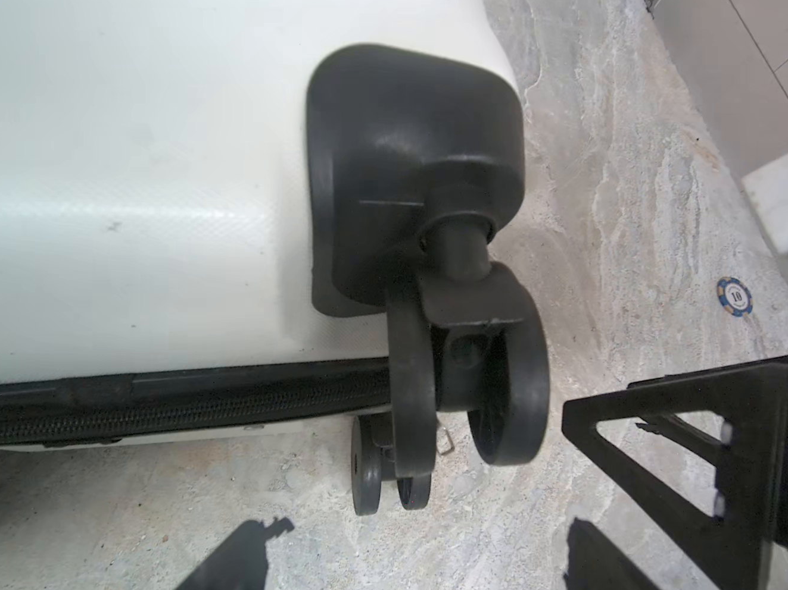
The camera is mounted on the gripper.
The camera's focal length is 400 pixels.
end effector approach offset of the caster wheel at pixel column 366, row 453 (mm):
123
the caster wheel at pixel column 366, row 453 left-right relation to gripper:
left
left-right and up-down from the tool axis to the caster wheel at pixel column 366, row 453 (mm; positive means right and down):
(-30, 98)
